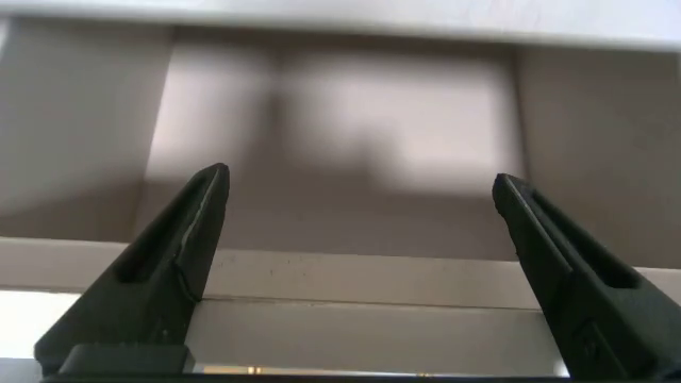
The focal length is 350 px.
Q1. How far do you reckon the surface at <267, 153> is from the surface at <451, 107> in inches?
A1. 7.1 in

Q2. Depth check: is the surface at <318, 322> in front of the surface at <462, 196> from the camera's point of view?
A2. yep

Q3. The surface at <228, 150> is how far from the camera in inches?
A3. 12.1 in

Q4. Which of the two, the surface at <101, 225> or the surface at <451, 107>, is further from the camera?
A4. the surface at <451, 107>

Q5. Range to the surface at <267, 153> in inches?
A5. 12.1 in

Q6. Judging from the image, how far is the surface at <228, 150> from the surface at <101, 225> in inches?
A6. 4.4 in

